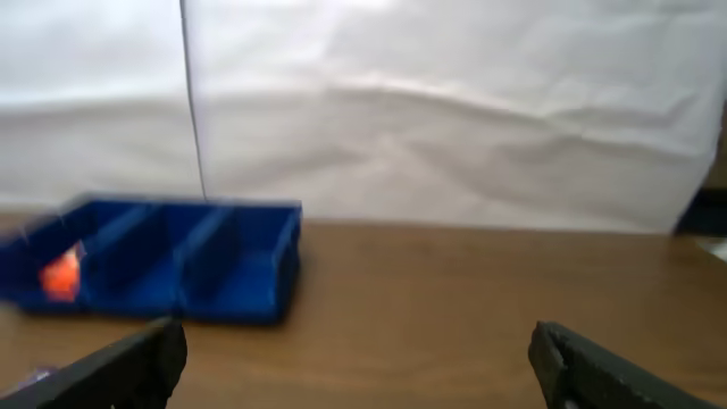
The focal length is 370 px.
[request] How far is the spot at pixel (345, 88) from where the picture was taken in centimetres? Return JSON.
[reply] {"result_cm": 55.1}
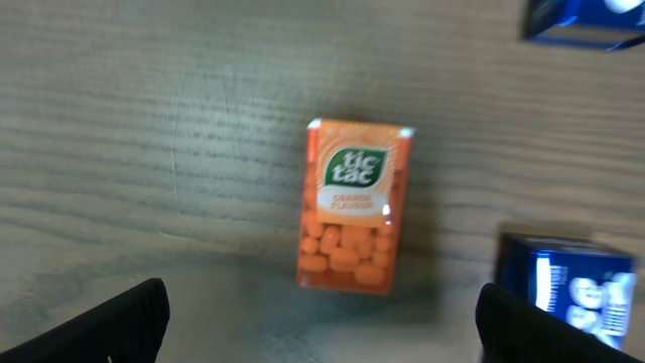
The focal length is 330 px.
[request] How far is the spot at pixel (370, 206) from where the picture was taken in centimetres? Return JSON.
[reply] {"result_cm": 11.4}
